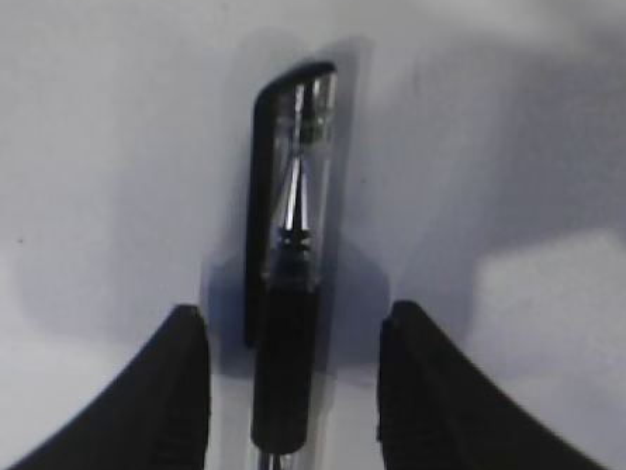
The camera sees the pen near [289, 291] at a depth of 12 centimetres.
